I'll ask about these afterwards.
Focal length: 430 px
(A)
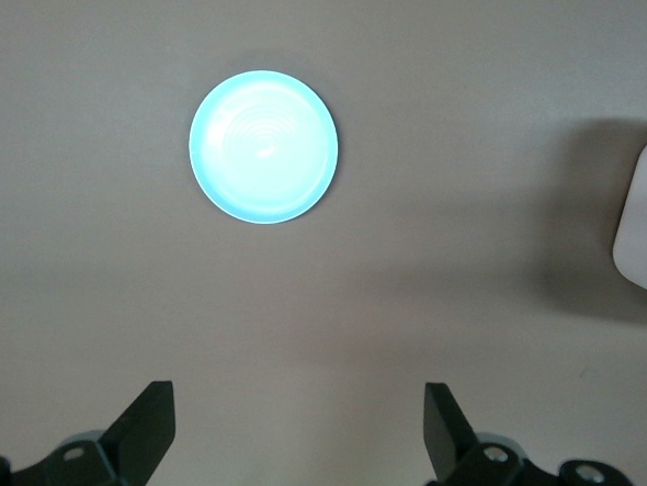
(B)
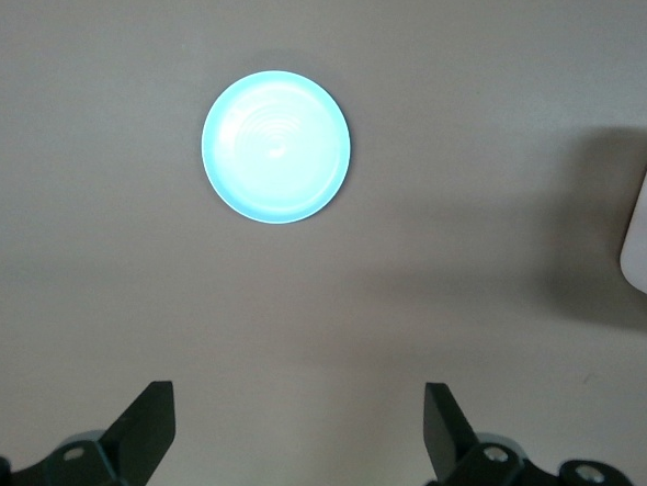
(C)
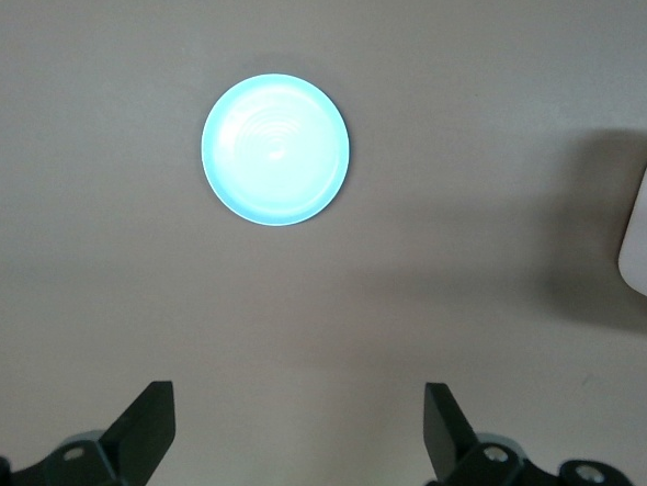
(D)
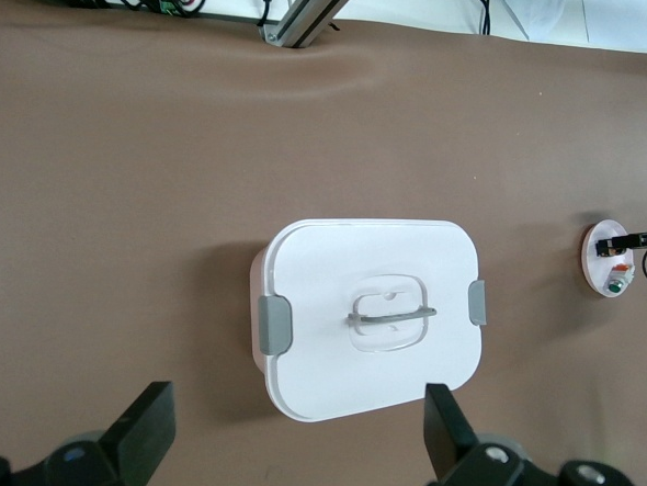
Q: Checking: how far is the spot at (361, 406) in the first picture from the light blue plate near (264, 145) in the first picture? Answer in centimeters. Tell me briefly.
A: Close to 39.1 centimeters.
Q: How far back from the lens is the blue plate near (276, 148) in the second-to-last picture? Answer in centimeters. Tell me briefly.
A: Depth: 54.7 centimeters.
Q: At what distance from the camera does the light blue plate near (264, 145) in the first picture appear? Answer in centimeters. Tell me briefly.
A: It's 54.2 centimeters away.
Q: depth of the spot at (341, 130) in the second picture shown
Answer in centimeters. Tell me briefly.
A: Depth: 52.7 centimeters.
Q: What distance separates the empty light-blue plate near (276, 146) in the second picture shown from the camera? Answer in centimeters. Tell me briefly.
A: The empty light-blue plate near (276, 146) in the second picture shown sits about 54.4 centimeters away.
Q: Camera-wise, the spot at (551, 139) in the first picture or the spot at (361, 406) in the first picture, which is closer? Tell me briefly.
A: The spot at (551, 139) in the first picture is nearer.
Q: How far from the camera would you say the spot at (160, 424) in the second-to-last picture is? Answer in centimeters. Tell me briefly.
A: Roughly 13.9 centimeters from the viewpoint.
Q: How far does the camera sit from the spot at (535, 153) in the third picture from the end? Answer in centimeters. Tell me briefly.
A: Looks like 53.5 centimeters.
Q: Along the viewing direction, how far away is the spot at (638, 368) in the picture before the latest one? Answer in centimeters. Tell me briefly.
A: Its depth is about 58.4 centimeters.
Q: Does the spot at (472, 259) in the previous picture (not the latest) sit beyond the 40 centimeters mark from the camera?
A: yep
